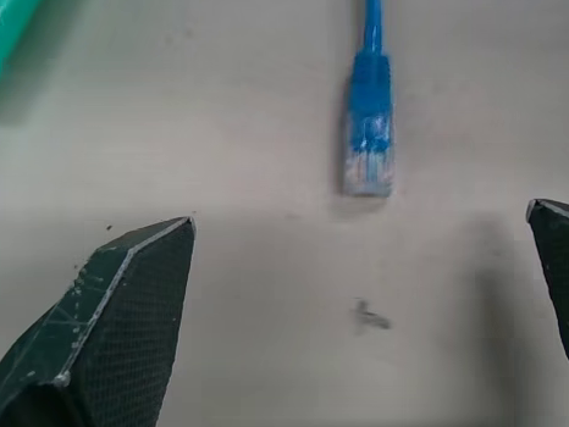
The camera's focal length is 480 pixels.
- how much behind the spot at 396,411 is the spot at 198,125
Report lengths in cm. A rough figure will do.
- ~3 cm.
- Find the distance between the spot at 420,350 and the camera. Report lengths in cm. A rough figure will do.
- ~10 cm.
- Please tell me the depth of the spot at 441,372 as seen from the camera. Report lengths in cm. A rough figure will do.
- ~10 cm.
